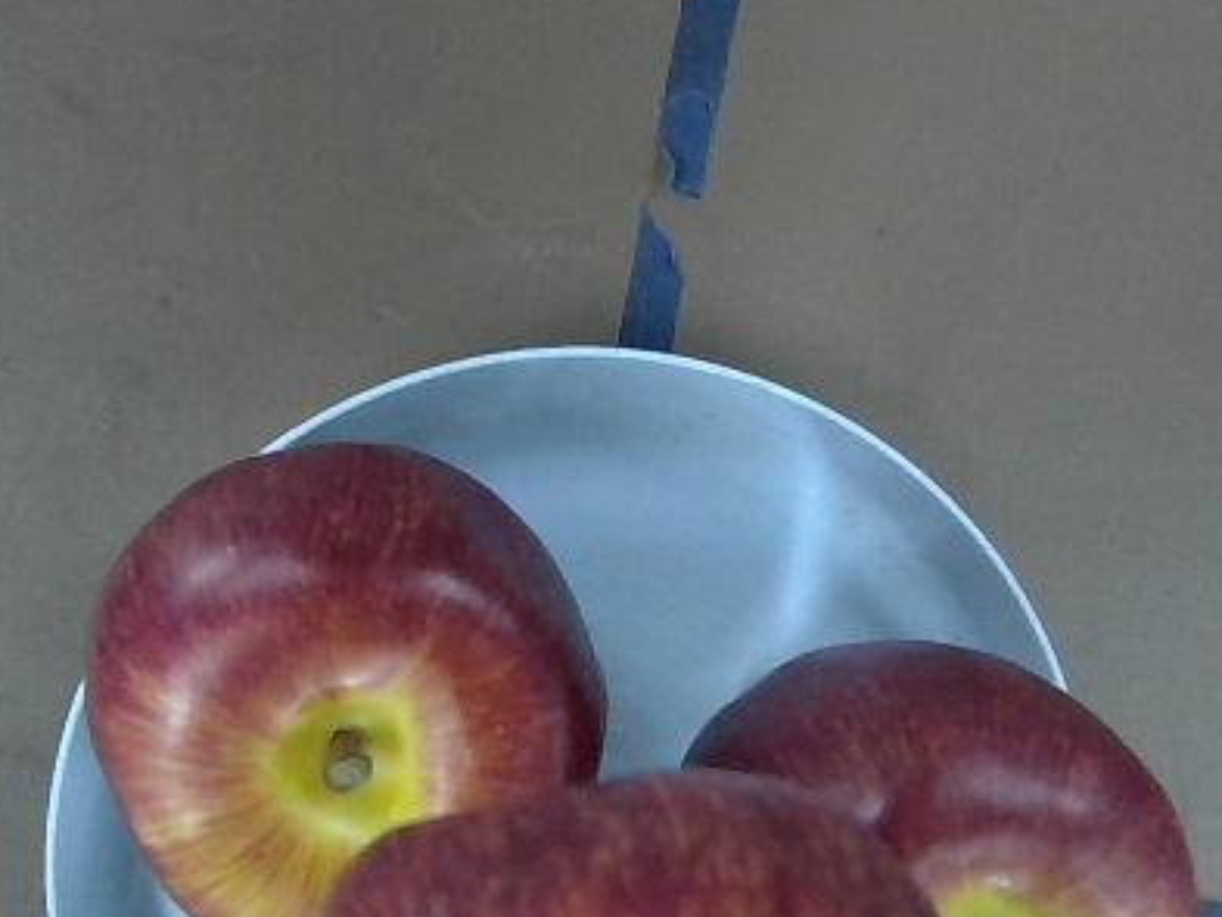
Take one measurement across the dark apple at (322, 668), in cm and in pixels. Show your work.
Actual span ≈ 6.8 cm
Edges: (114, 787), (541, 545)
Span in pixels = √((541 - 114)² + (787 - 545)²) = 491 px
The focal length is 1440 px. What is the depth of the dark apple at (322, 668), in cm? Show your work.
Distance from the camera = focal length × actual span / span in pixels = 1440 × 6.8 / 491 = 19.9 cm
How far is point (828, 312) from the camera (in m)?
0.260
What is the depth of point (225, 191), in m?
0.253
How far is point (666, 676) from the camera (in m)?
0.262
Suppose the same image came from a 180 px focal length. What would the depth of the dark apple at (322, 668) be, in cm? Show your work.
Distance from the camera = focal length × actual span / span in pixels = 180 × 6.8 / 491 = 2.5 cm
